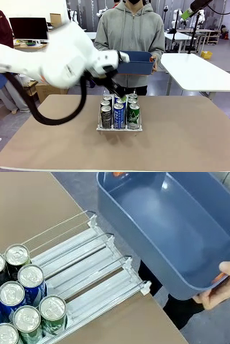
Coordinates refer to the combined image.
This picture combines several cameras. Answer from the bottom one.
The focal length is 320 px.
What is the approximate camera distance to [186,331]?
1707mm

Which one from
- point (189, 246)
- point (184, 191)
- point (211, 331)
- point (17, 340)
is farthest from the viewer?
point (211, 331)

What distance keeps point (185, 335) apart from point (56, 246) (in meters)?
1.144

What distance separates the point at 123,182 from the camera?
650 millimetres

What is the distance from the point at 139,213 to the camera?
0.635 m

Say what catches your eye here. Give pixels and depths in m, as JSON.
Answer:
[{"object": "dark blue rectangular plastic tub", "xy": [180, 219], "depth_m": 0.643}]

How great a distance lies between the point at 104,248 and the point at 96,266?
0.192ft

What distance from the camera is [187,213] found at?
2.119 ft

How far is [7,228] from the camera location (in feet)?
2.641

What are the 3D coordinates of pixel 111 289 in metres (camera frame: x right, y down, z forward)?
(-0.007, 0.076, 0.761)

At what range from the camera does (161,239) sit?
2.019 feet

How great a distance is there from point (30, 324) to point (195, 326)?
134.8 centimetres

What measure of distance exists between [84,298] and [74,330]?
81mm

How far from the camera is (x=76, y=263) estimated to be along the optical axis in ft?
2.564

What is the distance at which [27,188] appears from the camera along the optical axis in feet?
2.884

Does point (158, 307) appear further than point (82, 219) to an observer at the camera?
No

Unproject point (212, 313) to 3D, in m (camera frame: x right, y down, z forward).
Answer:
(0.576, 0.312, 1.784)

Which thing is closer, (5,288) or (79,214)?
(5,288)
